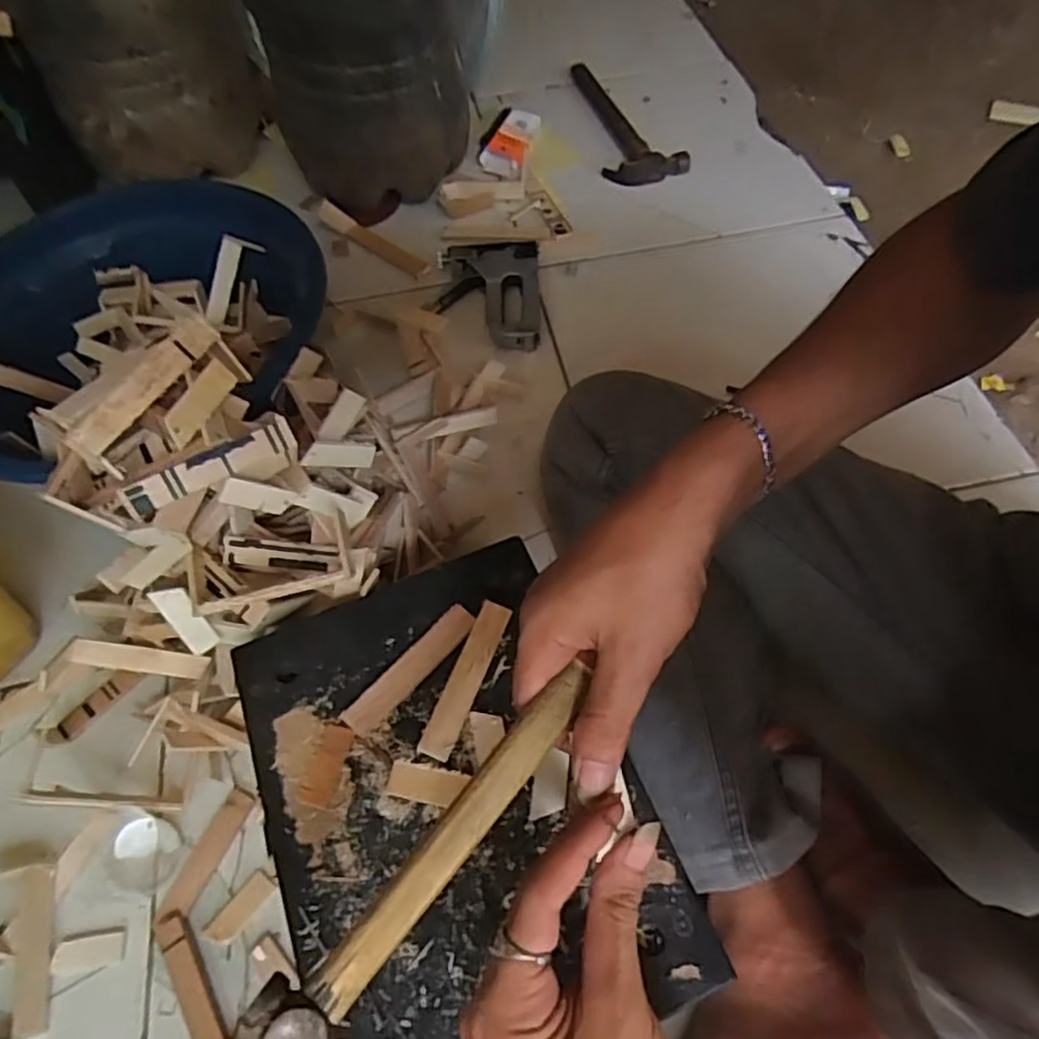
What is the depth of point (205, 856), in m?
0.50
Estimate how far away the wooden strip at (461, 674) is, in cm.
42.2
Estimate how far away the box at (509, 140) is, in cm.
93.8
